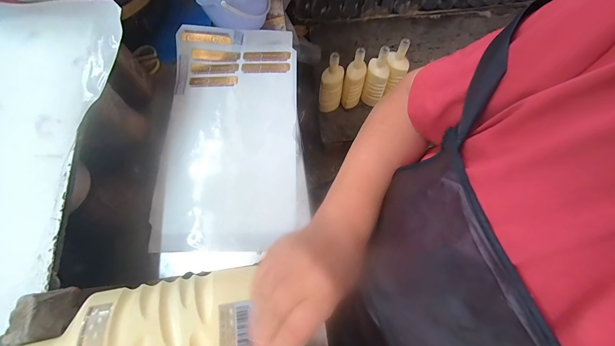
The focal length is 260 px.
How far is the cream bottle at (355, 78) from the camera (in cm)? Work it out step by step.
Endpoints: (361, 47), (348, 109)
Real span: about 23.7 cm
Span in pixels = sqrt((361 - 348)^2 + (109 - 47)^2) = 63 px
Distance = focal length * real span / span in pixels = 260 * 23.7 / 63 = 97.8 cm
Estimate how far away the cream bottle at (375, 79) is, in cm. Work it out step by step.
Endpoints: (383, 45), (370, 106)
Real span: about 22.9 cm
Span in pixels = sqrt((383 - 370)^2 + (106 - 45)^2) = 62 px
Distance = focal length * real span / span in pixels = 260 * 22.9 / 62 = 96.0 cm
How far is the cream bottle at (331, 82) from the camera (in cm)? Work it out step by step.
Endpoints: (335, 51), (327, 112)
Real span: about 22.6 cm
Span in pixels = sqrt((335 - 327)^2 + (112 - 51)^2) = 62 px
Distance = focal length * real span / span in pixels = 260 * 22.6 / 62 = 94.8 cm
